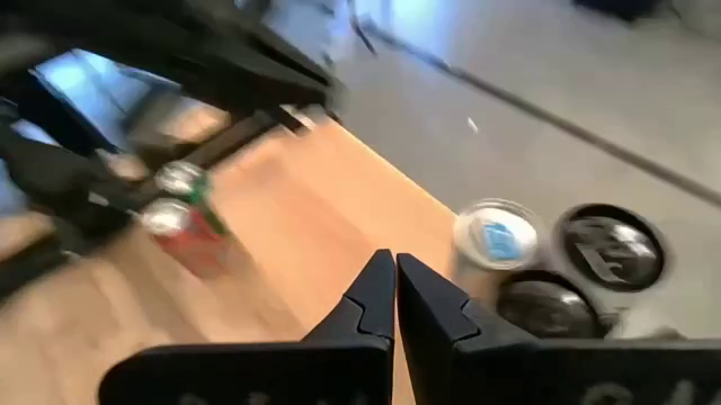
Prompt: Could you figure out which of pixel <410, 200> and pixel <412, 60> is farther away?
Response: From the camera's viewpoint, the farther of pixel <410, 200> and pixel <412, 60> is pixel <412, 60>.

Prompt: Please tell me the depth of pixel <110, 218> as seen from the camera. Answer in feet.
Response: Relative to the camera, pixel <110, 218> sits at a depth of 2.0 feet.

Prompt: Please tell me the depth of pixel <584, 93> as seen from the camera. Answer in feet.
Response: Seen from the camera, pixel <584, 93> lies at a depth of 6.2 feet.

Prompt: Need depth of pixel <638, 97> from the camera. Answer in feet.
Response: The z-distance from the camera to pixel <638, 97> is 6.0 feet.

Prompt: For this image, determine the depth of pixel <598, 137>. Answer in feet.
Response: Pixel <598, 137> has a depth from the camera of 5.6 feet.

